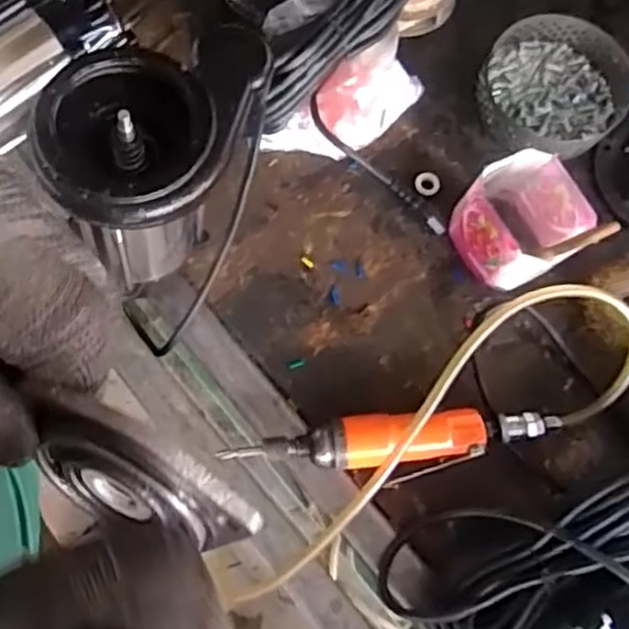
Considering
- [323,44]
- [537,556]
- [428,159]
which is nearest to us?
[537,556]

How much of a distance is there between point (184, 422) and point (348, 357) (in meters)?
0.156

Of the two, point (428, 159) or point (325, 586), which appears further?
point (428, 159)

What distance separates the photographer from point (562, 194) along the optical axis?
0.611 metres

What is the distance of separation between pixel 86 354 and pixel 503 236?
47.2 centimetres

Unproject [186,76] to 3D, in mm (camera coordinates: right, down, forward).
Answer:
(-82, -153, 441)

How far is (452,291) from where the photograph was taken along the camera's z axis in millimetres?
670

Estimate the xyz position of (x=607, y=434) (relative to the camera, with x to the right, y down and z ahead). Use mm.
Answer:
(246, 99, 655)

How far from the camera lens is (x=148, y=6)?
27.91 inches

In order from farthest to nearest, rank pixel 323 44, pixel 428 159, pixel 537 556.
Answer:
pixel 428 159 → pixel 323 44 → pixel 537 556

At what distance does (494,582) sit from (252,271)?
0.314 m

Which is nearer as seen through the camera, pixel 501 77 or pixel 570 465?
pixel 570 465

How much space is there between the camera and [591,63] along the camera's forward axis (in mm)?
723

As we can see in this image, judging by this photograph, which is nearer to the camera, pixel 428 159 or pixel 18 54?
pixel 18 54

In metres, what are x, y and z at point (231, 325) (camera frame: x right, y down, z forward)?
(-0.076, 0.009, 0.644)

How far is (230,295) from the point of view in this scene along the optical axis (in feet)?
2.135

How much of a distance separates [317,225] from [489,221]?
0.157m

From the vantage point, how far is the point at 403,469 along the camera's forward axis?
61.0 cm

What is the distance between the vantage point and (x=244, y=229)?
0.661m

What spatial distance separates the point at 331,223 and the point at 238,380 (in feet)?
0.562

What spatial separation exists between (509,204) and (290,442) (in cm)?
29.8

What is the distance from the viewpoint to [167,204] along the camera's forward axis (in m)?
0.419

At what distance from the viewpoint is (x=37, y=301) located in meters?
0.158
